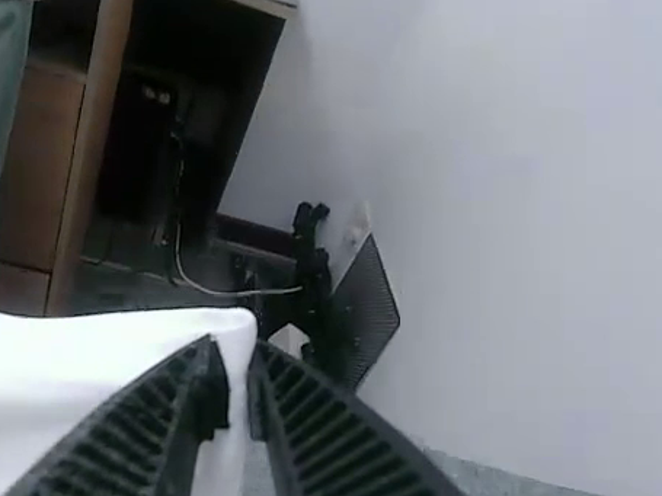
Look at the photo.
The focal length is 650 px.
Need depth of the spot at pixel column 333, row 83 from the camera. Roughly 1.253 m from the viewpoint.
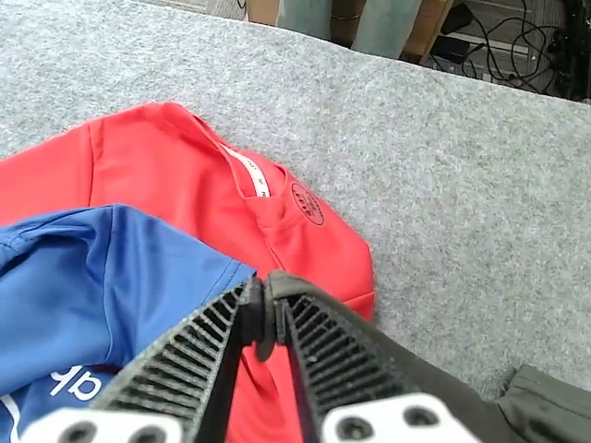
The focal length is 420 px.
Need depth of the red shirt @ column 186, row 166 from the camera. Roughly 0.288 m from the viewpoint.
